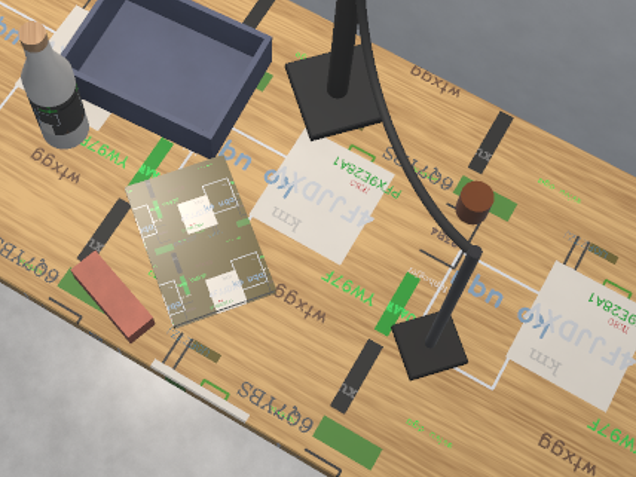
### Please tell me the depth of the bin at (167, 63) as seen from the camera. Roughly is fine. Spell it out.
one hundred forty-eight centimetres

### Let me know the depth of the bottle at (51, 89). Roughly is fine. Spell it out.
one hundred thirty centimetres

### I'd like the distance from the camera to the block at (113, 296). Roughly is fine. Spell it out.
one hundred thirty-three centimetres

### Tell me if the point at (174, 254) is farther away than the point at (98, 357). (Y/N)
N

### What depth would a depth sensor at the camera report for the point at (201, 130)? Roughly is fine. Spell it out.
one hundred thirty-eight centimetres

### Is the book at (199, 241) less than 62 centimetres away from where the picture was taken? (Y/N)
N

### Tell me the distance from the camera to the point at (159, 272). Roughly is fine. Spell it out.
one hundred thirty-six centimetres

